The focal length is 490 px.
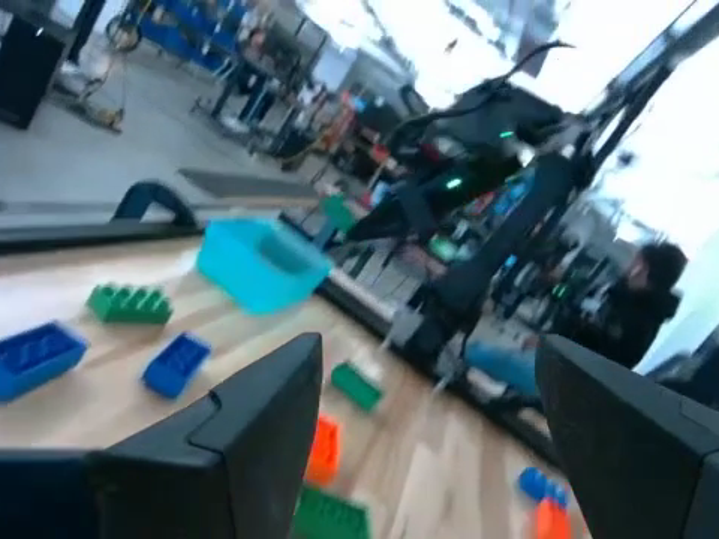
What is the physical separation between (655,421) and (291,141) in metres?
5.310

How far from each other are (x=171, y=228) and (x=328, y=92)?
15.061ft

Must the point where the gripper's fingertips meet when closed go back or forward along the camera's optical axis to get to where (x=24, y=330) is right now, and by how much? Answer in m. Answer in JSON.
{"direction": "forward", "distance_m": 0.273}

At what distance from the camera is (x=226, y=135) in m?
5.426

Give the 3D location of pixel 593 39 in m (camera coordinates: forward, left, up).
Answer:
(3.612, -1.812, 1.777)

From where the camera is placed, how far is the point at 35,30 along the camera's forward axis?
2820mm

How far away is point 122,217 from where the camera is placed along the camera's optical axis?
25.82 inches

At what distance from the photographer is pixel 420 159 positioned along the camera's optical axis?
0.543 m

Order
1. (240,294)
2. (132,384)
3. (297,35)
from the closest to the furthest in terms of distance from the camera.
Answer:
(132,384)
(240,294)
(297,35)

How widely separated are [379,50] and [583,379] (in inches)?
200.88

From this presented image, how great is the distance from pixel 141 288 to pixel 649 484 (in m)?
0.481

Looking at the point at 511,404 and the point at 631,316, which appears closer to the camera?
the point at 511,404

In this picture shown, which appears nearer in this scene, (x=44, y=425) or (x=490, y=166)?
(x=44, y=425)

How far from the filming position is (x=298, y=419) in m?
0.087

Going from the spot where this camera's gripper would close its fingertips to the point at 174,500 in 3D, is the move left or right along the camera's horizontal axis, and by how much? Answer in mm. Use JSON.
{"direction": "left", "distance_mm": 36}

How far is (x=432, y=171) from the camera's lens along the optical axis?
1.752 feet

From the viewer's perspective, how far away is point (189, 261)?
0.645 m

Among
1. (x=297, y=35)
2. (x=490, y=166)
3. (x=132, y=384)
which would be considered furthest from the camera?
(x=297, y=35)

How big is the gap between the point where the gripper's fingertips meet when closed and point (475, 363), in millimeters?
705

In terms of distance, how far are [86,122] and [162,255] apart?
3750 millimetres

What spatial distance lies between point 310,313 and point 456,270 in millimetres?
231

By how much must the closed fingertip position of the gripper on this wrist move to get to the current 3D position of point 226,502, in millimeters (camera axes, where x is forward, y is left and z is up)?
(-49, 34, -8)

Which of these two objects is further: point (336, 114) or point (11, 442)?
point (336, 114)

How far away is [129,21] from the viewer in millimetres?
4686

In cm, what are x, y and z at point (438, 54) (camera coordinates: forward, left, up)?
(449.9, -74.2, 201.0)

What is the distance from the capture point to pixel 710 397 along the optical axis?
66.3cm

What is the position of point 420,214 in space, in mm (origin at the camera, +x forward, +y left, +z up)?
(527, -67, 59)
